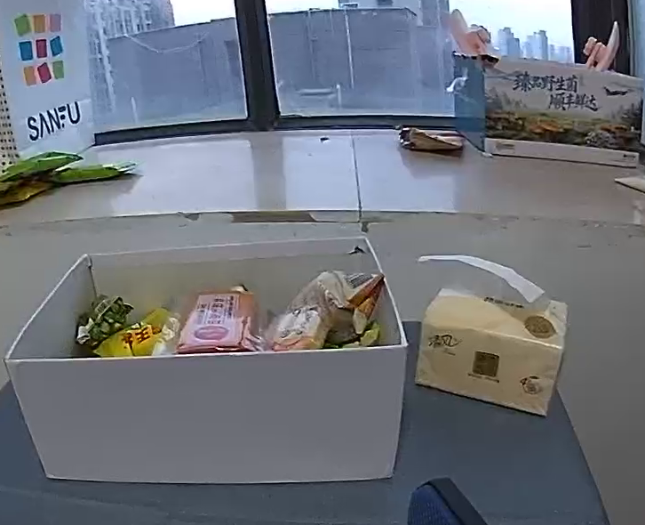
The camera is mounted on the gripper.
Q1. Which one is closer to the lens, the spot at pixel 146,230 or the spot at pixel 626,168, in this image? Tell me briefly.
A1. The spot at pixel 146,230, it seems.

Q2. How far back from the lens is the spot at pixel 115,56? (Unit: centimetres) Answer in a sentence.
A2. It's roughly 108.2 cm from the lens.

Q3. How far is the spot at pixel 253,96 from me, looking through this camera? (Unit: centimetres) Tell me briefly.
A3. Estimated at 108.9 cm.

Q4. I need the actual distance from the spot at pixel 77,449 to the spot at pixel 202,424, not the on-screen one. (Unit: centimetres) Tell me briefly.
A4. Around 10.5 cm.

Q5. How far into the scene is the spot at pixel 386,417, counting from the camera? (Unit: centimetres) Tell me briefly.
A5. Around 37.4 cm.

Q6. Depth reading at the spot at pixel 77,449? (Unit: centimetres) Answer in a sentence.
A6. That's 36.8 cm.

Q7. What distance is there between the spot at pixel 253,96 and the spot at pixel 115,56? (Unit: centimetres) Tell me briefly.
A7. Approximately 32.1 cm.

